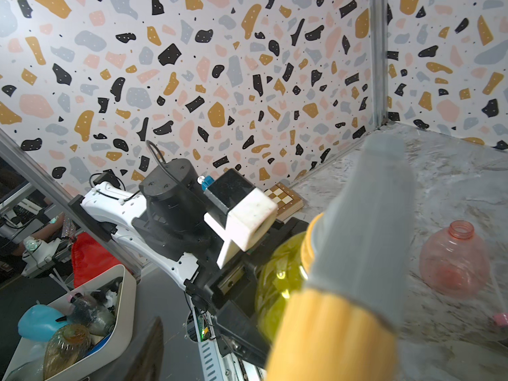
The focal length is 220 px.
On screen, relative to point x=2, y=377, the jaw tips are higher.
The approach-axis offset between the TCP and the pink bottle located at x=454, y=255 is 22.3 cm.
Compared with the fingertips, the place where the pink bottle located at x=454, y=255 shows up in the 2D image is higher.
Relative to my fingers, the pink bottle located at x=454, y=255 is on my right.
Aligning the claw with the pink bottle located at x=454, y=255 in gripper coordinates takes 35.8 cm to the right and 14.7 cm down.
